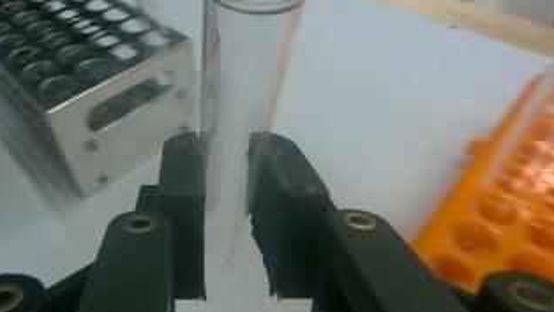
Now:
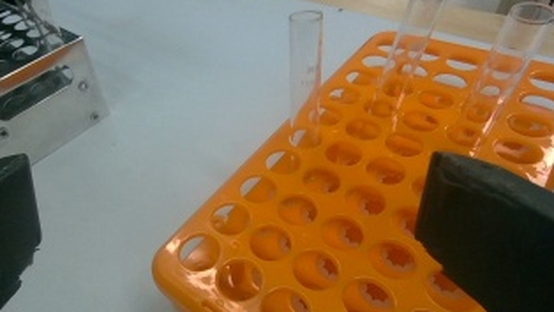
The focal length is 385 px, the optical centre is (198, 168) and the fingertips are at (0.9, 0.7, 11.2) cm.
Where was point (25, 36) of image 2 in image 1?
[118, 29]
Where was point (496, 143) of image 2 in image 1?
out of view
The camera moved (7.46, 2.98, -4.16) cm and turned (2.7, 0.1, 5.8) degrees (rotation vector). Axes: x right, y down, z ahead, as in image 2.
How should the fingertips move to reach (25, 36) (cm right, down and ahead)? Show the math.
Same point in image 1: (118, 29)
Lens distortion: small
With the camera's turn undone = (118, 29) rotated by (-2.7, -0.1, -5.8) degrees = (106, 58)
Shift in x = 106 − 25 = 81 px
Pixels from centre = 106 − 198 = -92 px
Depth = (focal length × move right − pixels from centre × move ahead) / shift = (385 × 7.46 − (-92) × (-4.16)) / 81 = (2872.1 − 382.72) / 81 = 2489.38 / 81 = 30.7 cm
Right of the camera ≈ -13.9 cm
Down from the camera ≈ -10.7 cm
From the fingertips = (right, down, depth) − fingertips = (-13.9, -10.7, 30.7) − (0.9, 0.7, 11.2) = (-14.8, -11.4, 19.5) cm
Is that point where the fingertips would close? no
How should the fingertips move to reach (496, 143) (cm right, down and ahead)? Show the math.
Same point in image 1: out of view, so can't triangulate
Estimated depth ≈ 19.3 cm
Right of the camera ≈ 15.1 cm
Down from the camera ≈ -1.3 cm
From the fingertips = (right, down, depth) − fingertips = (15.1, -1.3, 19.3) − (0.9, 0.7, 11.2) = (14.2, -2.0, 8.1) cm
Is that point where the fingertips would close? no
